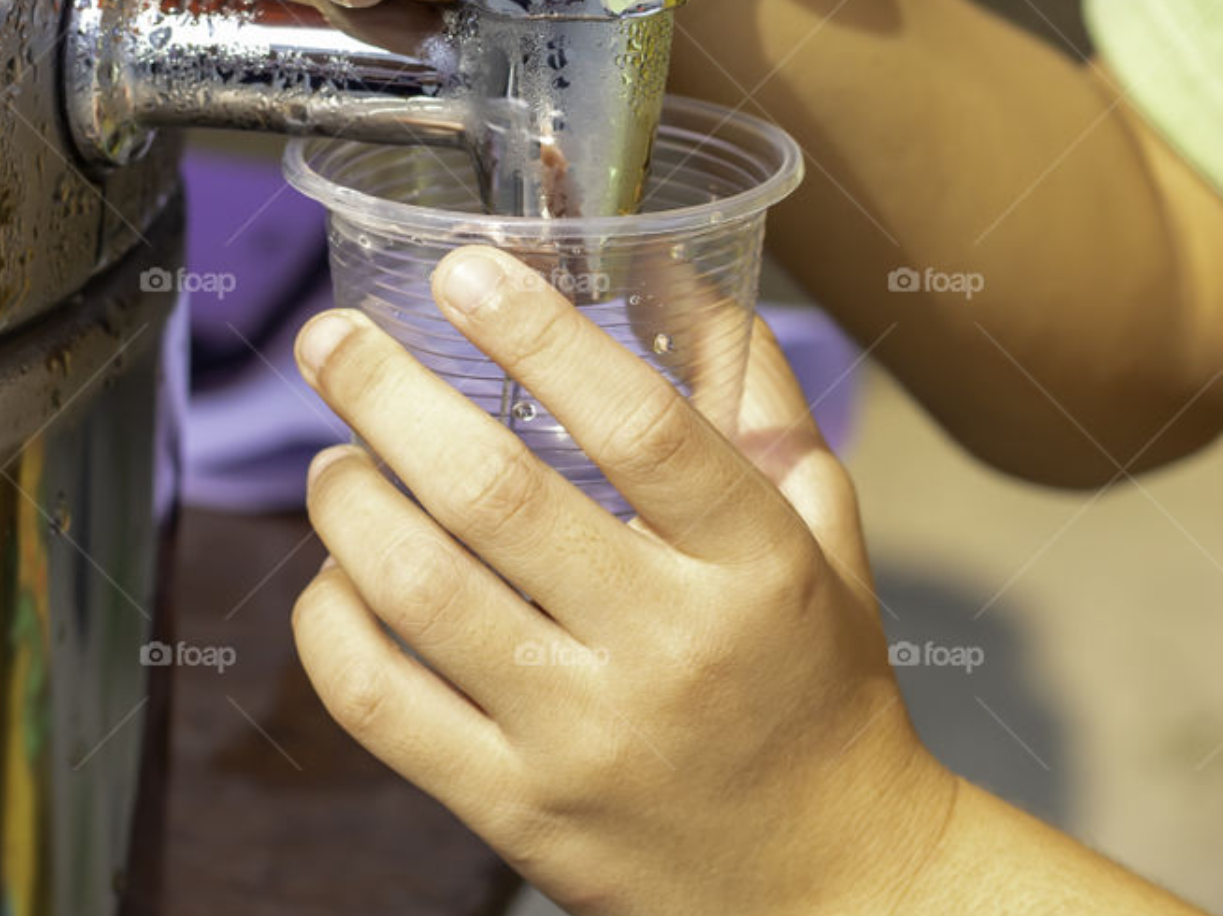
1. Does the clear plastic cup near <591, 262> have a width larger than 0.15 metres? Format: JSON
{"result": false}
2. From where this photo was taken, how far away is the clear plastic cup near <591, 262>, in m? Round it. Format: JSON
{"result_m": 0.48}
